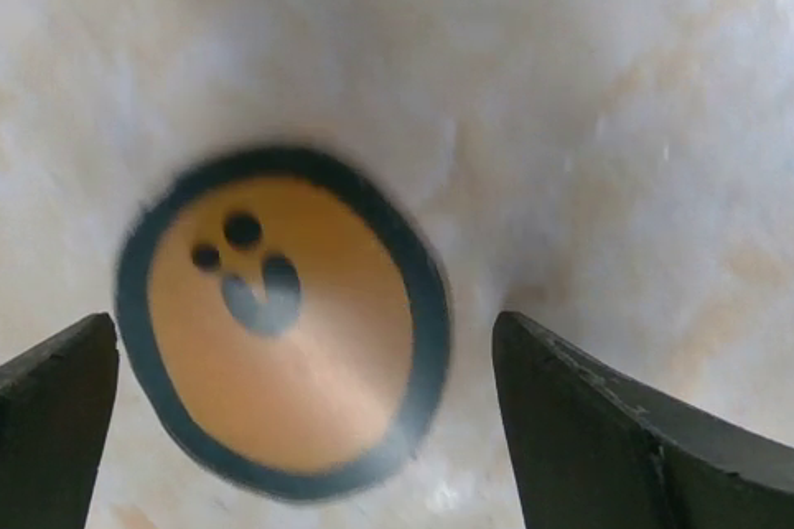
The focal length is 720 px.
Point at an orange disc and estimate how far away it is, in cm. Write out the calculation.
Position in the image: (282, 320)
Edges: (204, 166), (372, 482)
Size in the image = √((372 - 204)² + (482 - 166)²) = 358 px
Physical size ≈ 8.7 cm
Depth = focal length · physical size / size in the image = 720 · 8.7 / 358 = 17.5 cm
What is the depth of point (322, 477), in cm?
17.9
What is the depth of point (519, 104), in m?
0.136
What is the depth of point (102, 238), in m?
0.177
